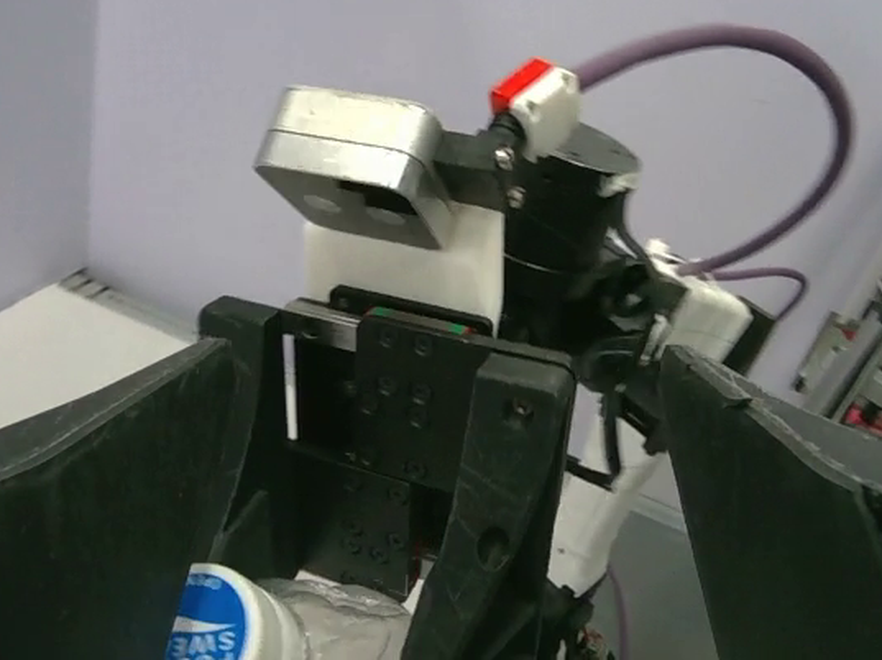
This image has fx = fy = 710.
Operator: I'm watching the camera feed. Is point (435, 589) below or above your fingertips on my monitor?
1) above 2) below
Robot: 2
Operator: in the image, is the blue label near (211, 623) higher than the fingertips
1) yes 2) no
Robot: 2
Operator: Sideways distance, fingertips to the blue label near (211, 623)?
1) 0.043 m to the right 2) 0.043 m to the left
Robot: 2
